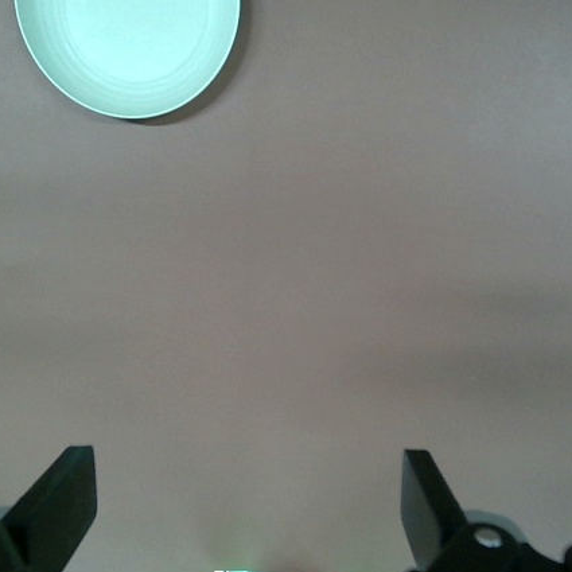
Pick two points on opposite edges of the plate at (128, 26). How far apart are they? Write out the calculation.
True size ≈ 21.7 cm
Edge pixels: (22, 32), (236, 32)
Size in the image = 236 - 22 = 214 px
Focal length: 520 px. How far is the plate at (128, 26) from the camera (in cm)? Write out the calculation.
Depth = focal length × true size / size in the image = 520 × 21.7 / 214 = 52.7 cm
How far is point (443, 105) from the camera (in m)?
0.539
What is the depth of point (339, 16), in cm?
52.7
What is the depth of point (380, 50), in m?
0.531
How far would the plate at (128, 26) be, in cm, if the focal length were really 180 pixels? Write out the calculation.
Depth = focal length × true size / size in the image = 180 × 21.7 / 214 = 18.3 cm
